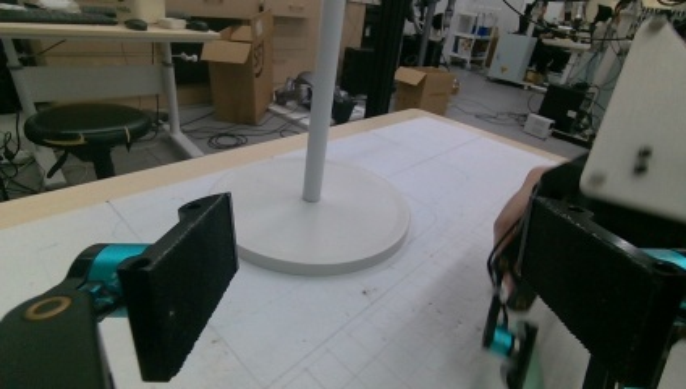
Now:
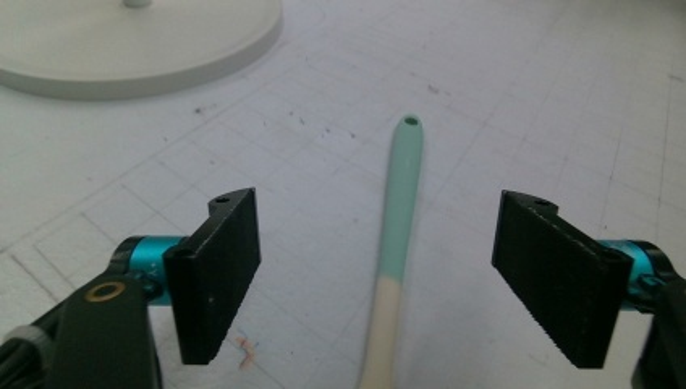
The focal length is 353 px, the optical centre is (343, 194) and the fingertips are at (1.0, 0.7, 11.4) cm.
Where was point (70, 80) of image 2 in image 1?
[283, 259]
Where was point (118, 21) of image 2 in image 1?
[301, 212]
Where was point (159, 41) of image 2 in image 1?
[332, 232]
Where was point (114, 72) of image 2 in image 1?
[309, 256]
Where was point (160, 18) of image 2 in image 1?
[328, 212]
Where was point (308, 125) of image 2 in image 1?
[444, 315]
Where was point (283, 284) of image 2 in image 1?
out of view
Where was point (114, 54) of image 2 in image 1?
[305, 240]
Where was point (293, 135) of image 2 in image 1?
[435, 323]
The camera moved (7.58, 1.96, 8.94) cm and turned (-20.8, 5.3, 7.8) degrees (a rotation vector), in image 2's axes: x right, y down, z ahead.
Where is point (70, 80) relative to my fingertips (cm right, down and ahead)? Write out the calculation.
Same point in image 1: (283, 259)
Lens distortion: small
Corrected for the turn = (283, 259) rotated by (20.8, -5.3, -7.8) degrees = (250, 140)
Disparity in x = 250 - 70 = 180 px
Pixels from centre = 250 - 343 = -93 px
Depth = (focal length * move right - pixels from centre * move ahead) / disparity = (353 * 7.58 - (-93) * 8.94) / 180 = (2675.74 - (-831.42)) / 180 = 3507.16 / 180 = 19.5 cm
Right of the camera: about -15.3 cm
Down from the camera: about -6.4 cm
From the fingertips = (right, down, depth) - fingertips = (-15.3, -6.4, 19.5) - (1.0, 0.7, 11.4) = (-16.3, -7.1, 8.1) cm
Between the fingers? no
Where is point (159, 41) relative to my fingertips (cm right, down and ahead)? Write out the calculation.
Same point in image 1: (332, 232)
Lens distortion: small
Corrected for the turn = (332, 232) rotated by (20.8, -5.3, -7.8) degrees = (295, 105)
Disparity in x = 295 - 159 = 136 px
Pixels from centre = 295 - 343 = -48 px
Depth = (focal length * move right - pixels from centre * move ahead) / disparity = (353 * 7.58 - (-48) * 8.94) / 136 = (2675.74 - (-429.12)) / 136 = 3104.86 / 136 = 22.8 cm
Right of the camera: about -12.0 cm
Down from the camera: about -10.1 cm
From the fingertips = (right, down, depth) - fingertips = (-12.0, -10.1, 22.8) - (1.0, 0.7, 11.4) = (-13.0, -10.8, 11.4) cm
Between the fingers? no
